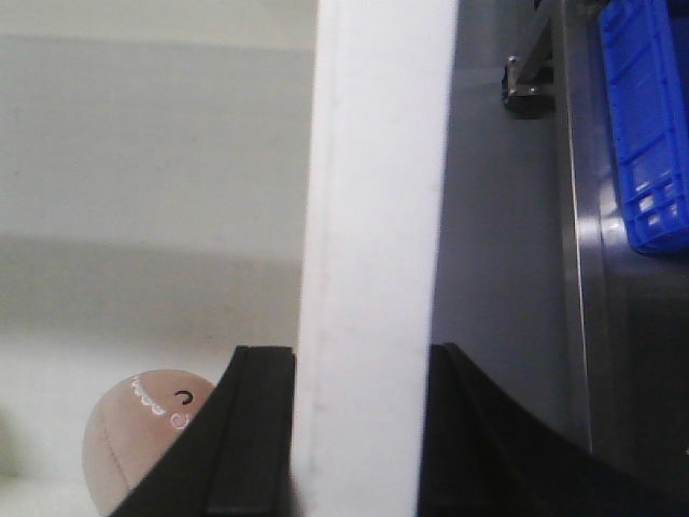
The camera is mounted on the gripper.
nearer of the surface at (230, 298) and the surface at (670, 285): the surface at (230, 298)
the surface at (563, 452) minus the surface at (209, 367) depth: -8.9 inches
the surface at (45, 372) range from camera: 12.3 inches
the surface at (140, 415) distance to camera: 10.3 inches
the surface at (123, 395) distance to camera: 10.7 inches
